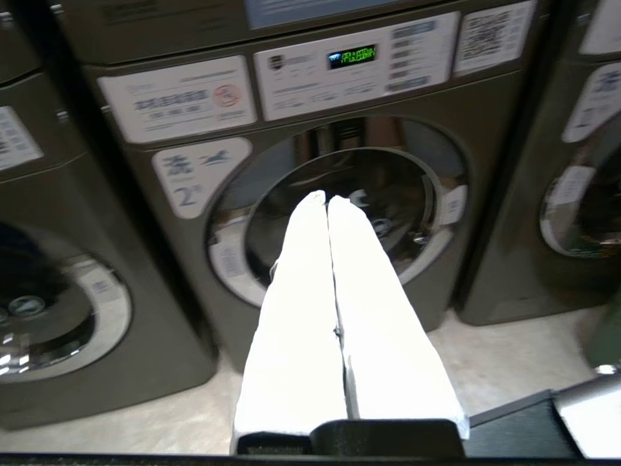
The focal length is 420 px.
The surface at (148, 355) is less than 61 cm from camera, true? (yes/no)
no
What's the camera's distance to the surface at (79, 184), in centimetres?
around 66.5 cm
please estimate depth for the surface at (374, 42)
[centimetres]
around 58.3 cm
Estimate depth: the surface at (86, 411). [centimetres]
around 117.4 cm
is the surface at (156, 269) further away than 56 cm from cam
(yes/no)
yes
